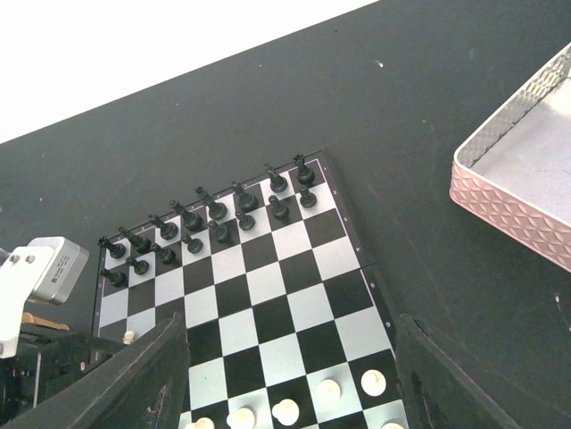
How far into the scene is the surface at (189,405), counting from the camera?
26.6 centimetres
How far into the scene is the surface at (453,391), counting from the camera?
6.3 centimetres
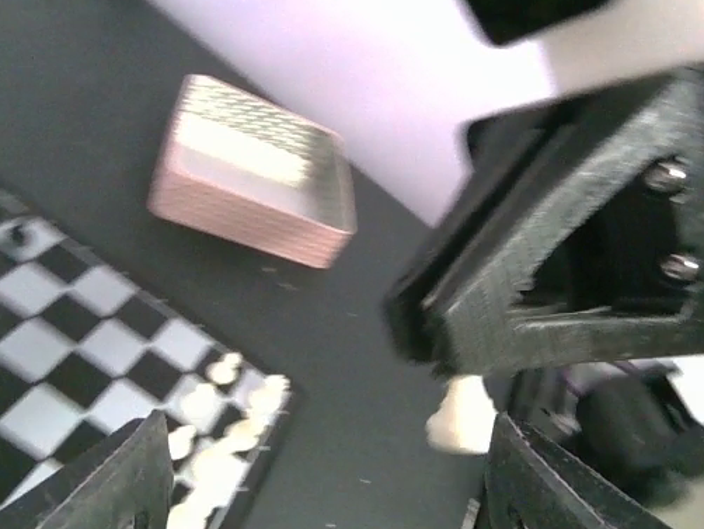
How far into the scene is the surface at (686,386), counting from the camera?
38.3 centimetres
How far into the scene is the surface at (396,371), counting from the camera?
48.7 centimetres
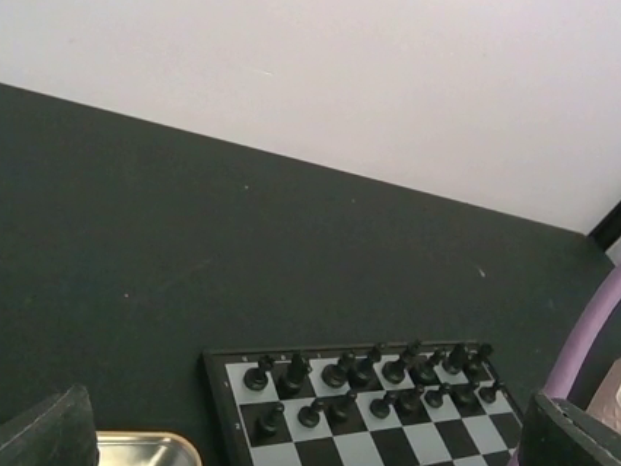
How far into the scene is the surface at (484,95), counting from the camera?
72.6 centimetres
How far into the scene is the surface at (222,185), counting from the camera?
59.2 centimetres
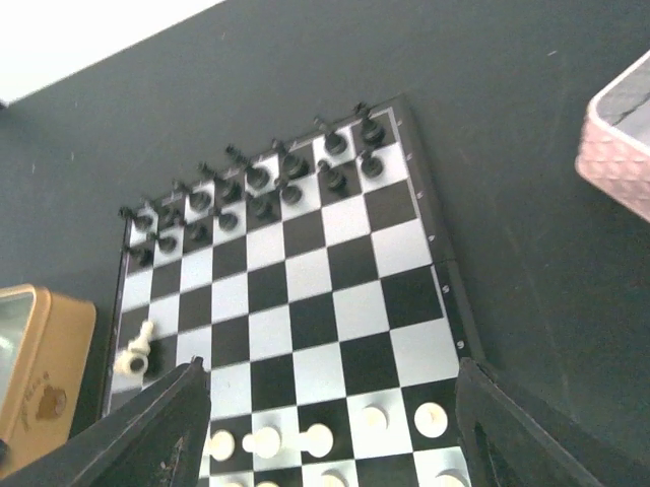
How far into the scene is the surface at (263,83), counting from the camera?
39.7 centimetres
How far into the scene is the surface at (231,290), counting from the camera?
28.8 centimetres
